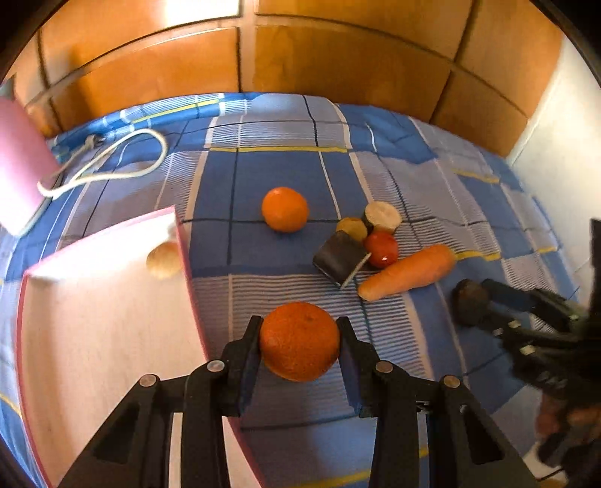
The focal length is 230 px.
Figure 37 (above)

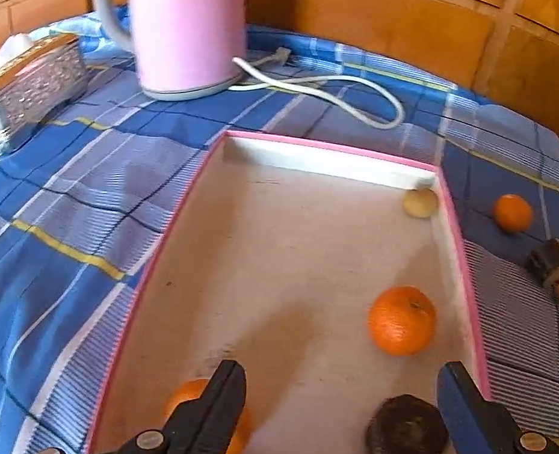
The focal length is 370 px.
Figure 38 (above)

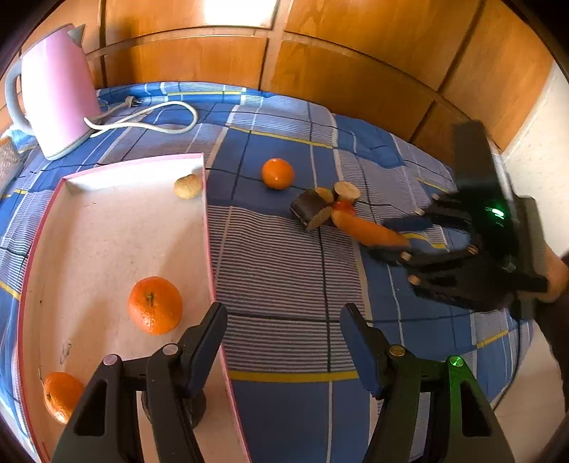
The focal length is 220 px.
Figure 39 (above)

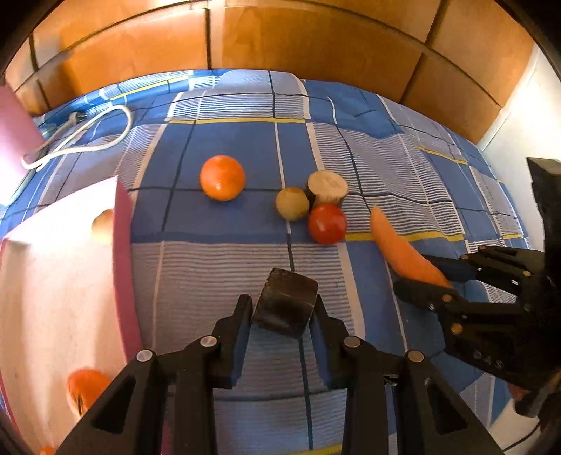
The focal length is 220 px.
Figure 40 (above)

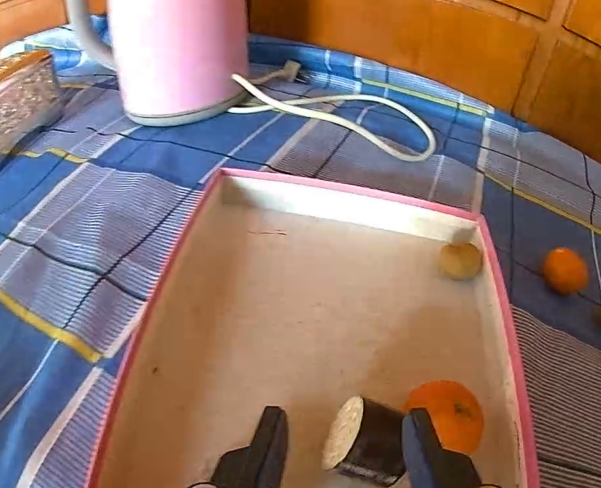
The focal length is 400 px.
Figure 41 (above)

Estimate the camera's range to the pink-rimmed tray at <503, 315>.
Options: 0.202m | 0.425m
0.202m
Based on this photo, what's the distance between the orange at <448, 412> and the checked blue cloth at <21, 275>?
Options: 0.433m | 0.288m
0.288m
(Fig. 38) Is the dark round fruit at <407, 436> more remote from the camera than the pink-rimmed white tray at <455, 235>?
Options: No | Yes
No
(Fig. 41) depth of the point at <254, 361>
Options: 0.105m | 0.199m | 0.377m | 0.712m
0.199m
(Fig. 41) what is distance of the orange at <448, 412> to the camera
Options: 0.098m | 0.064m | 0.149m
0.149m
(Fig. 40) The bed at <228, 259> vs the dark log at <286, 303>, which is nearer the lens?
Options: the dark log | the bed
the dark log
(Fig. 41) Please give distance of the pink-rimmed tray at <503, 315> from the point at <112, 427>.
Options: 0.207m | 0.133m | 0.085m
0.207m
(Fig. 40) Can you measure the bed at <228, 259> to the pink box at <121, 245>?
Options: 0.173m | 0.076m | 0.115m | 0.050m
0.076m
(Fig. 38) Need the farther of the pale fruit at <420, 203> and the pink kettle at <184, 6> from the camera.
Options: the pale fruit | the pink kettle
the pink kettle
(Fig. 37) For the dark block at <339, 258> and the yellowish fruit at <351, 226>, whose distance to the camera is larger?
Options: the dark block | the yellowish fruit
the yellowish fruit
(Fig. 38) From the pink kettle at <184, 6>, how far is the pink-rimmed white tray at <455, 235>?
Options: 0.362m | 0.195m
0.362m
